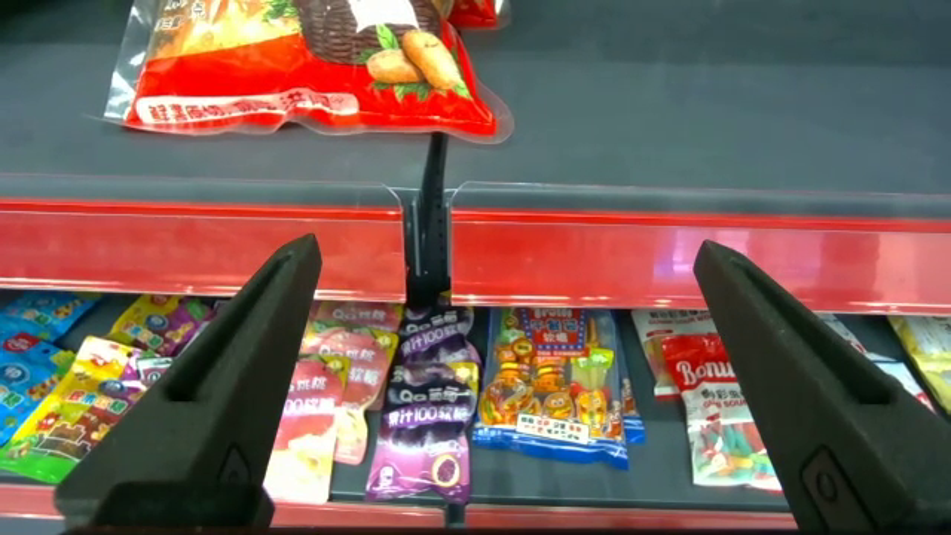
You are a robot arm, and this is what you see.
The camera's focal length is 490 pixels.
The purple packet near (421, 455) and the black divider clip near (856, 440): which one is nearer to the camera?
the black divider clip

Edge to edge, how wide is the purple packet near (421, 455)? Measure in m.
around 0.100m

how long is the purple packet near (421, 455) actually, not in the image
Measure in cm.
around 15.1cm

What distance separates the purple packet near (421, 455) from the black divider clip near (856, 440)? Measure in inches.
around 20.7in

